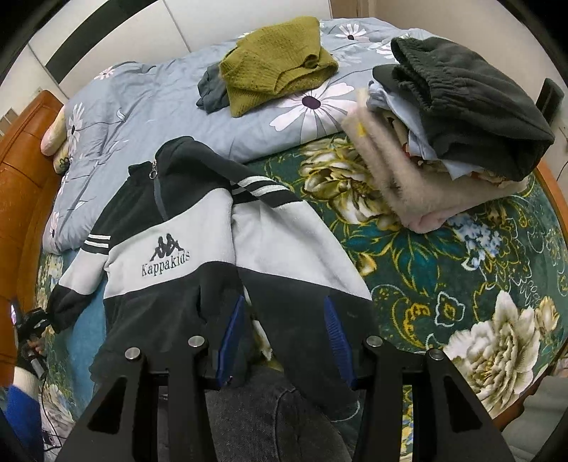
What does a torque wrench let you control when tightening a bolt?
How much torque is applied
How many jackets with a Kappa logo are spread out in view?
One
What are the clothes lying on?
A bed with floral bedding
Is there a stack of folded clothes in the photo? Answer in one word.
Yes
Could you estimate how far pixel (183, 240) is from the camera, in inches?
approximately 13.5 inches
